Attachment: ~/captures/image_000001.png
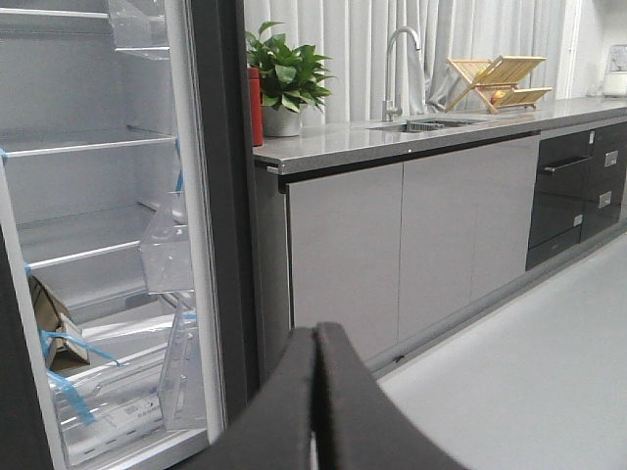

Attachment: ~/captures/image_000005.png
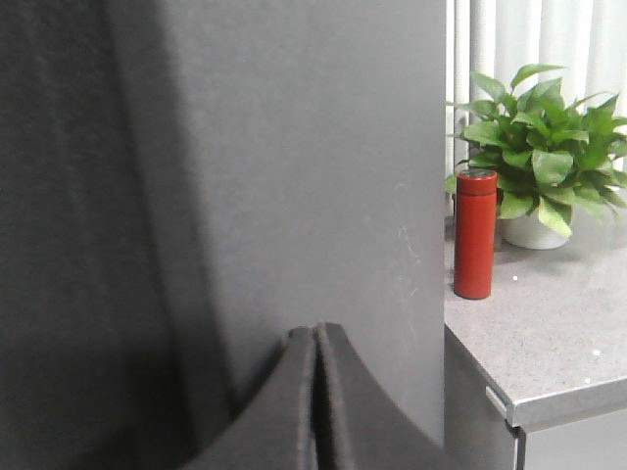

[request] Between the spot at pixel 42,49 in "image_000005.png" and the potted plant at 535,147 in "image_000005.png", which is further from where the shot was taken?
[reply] potted plant at 535,147 in "image_000005.png"
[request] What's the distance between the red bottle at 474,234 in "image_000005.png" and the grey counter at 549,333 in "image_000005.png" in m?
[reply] 0.19
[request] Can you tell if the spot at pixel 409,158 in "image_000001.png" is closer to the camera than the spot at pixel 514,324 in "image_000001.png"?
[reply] Yes.
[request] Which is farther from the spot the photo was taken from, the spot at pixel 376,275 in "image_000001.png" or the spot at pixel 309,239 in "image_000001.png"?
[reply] spot at pixel 376,275 in "image_000001.png"
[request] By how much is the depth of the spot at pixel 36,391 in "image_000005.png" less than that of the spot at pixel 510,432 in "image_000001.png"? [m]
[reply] 1.30
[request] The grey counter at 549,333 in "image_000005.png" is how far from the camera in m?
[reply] 0.74
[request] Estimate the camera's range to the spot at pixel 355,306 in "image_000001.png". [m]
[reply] 1.51
